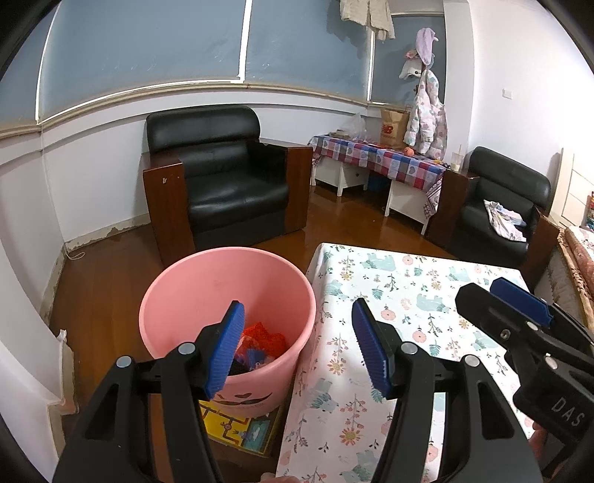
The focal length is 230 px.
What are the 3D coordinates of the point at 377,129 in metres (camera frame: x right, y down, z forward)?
(0.912, -1.322, 2.280)

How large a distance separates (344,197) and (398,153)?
0.699 metres

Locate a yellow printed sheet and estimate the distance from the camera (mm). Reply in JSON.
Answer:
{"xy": [237, 428], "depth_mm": 298}

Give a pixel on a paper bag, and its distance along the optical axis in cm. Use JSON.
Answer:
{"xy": [394, 128], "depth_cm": 167.4}

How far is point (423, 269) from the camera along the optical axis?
1.276 ft

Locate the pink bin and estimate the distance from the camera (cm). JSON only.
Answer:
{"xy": [178, 293], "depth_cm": 30.9}

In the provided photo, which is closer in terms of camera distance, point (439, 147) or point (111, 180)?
point (111, 180)

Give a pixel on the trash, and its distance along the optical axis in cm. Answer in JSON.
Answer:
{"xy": [262, 344], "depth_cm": 37.0}

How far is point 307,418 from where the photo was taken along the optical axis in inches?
6.93

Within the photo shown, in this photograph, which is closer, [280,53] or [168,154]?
[168,154]

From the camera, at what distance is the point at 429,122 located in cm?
142.2

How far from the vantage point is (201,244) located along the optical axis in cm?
106.0

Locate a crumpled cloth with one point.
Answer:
(506, 221)

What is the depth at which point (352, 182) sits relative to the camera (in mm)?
2158

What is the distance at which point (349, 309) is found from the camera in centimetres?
31.1

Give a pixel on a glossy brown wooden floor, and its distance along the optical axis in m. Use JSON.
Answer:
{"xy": [111, 267], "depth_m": 1.011}

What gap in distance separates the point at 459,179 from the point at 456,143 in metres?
0.712

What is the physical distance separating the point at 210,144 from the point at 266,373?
1476 millimetres

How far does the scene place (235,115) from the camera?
138.4 centimetres

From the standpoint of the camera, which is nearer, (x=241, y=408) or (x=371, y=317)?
(x=371, y=317)

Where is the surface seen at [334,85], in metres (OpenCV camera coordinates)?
(0.367, -1.606, 1.882)

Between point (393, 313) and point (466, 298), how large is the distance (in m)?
0.231

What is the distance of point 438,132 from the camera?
152.9 centimetres
